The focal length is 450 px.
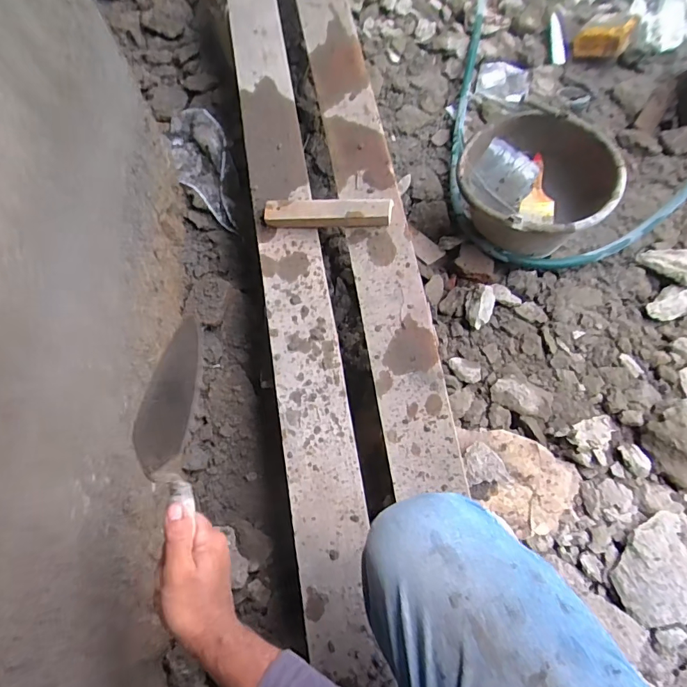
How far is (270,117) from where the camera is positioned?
0.91 m

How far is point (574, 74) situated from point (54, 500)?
1501 millimetres

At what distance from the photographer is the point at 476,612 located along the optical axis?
357mm

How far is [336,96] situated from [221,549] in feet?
2.71

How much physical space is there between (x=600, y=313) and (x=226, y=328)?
74.4cm

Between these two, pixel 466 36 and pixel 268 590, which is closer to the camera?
pixel 268 590

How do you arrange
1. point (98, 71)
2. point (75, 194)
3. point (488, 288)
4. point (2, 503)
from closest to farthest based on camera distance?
point (2, 503)
point (75, 194)
point (98, 71)
point (488, 288)

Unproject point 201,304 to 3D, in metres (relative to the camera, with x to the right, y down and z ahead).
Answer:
(-0.285, -0.079, 0.896)

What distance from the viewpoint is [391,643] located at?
39.3 centimetres

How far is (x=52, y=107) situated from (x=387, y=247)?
0.51m

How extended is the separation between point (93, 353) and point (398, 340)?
44.3 centimetres

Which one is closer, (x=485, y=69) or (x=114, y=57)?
(x=114, y=57)

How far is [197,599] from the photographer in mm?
402

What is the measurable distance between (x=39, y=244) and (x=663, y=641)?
0.94 metres

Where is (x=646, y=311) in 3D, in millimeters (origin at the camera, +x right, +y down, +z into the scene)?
(628, -67, 924)

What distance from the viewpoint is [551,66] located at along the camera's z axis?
1.23 m

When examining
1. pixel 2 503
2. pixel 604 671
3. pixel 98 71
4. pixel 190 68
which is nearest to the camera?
pixel 604 671

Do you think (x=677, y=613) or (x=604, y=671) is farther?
(x=677, y=613)

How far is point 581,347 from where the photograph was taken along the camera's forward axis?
32.63 inches

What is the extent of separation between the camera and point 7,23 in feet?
1.62

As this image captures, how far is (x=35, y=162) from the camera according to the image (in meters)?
0.52

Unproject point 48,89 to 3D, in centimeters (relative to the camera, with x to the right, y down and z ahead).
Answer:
(-36.9, -31.8, 55.8)

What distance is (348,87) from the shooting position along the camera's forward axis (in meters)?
0.88
